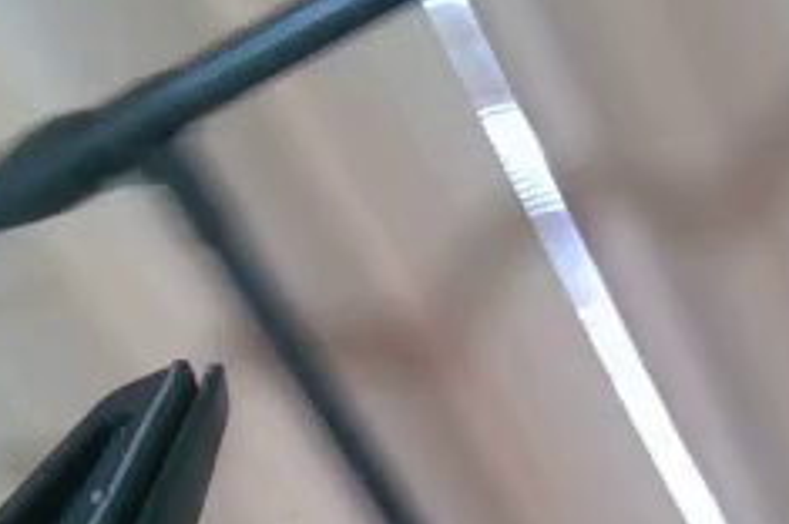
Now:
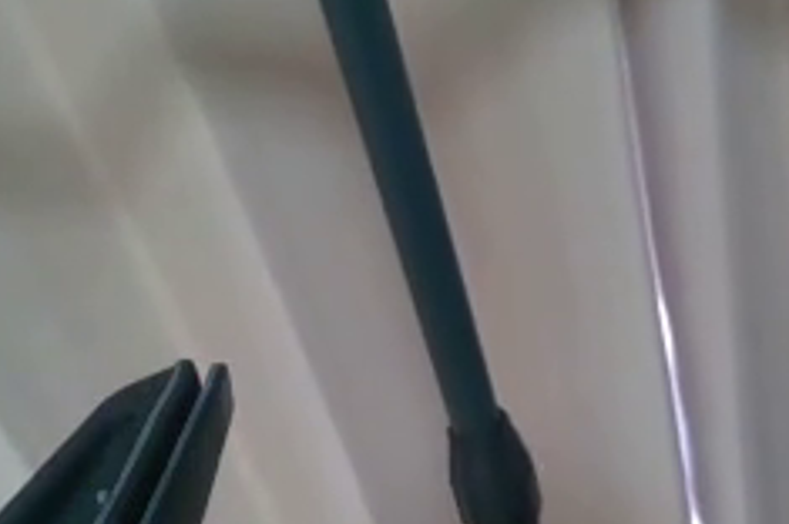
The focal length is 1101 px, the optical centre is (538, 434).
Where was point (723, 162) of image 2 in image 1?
[669, 358]
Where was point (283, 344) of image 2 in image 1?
out of view
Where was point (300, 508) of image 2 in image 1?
out of view
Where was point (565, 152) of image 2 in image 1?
[529, 376]
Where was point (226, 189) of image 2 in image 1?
[275, 452]
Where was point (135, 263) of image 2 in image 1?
[221, 518]
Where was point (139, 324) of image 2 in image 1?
out of view
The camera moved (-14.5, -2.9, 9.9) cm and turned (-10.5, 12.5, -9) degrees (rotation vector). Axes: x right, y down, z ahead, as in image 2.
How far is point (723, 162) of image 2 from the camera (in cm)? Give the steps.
Match in image 1: (669, 358)
Lens distortion: small
Corrected for the turn = (669, 358) rotated by (10.5, -12.5, 9) degrees = (455, 154)
Parallax in x = 455 - 723 = -268 px
Pixels from centre = 455 - 538 = -83 px
Depth = (focal length · move right - pixels from centre · move ahead) / parallax = (1101 · (-14.5) - (-83) · 9.9) / (-268) = (-15964.5 - (-821.7)) / (-268) = -15142.8 / (-268) = 56.5 cm
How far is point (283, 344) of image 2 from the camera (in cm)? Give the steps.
Match in image 1: out of view, so can't triangulate
Depth ≈ 56.3 cm
